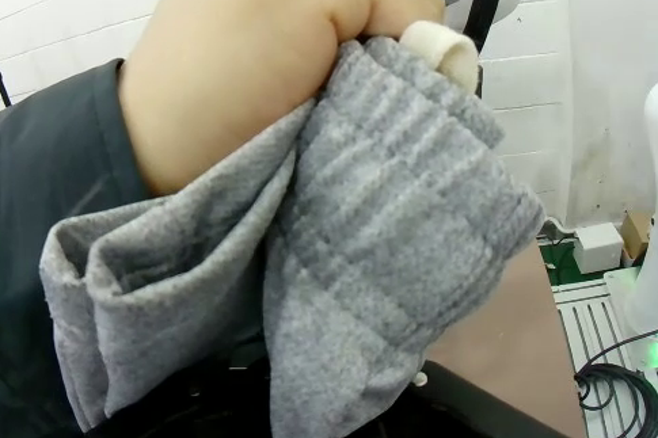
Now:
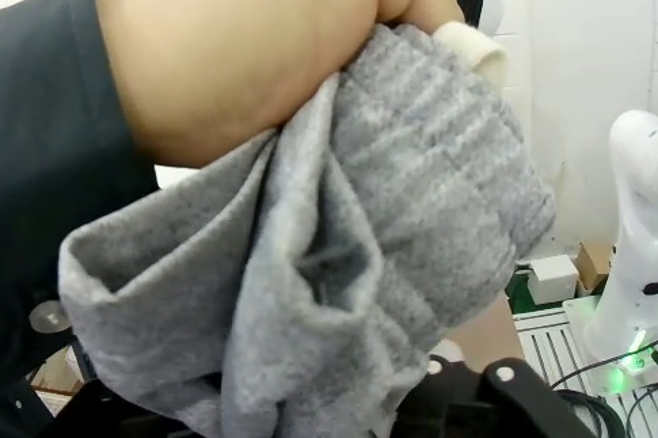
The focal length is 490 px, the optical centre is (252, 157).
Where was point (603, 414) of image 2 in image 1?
[640, 388]
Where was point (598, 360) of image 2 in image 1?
[638, 333]
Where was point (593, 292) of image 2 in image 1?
[634, 263]
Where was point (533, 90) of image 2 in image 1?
[574, 55]
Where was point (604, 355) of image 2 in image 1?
[643, 329]
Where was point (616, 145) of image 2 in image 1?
[651, 116]
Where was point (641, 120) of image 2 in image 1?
out of view
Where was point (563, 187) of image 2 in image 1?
[608, 154]
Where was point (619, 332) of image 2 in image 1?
out of view
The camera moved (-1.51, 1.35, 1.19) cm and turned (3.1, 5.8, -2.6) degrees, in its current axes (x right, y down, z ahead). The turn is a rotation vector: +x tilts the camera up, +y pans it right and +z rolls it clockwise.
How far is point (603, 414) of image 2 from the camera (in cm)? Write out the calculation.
Same point in image 1: (640, 388)
Lens distortion: too large to triangulate
Estimated depth ≈ 51.4 cm
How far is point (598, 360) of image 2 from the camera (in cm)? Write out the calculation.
Same point in image 1: (638, 333)
Lens distortion: too large to triangulate
Estimated depth ≈ 59.9 cm
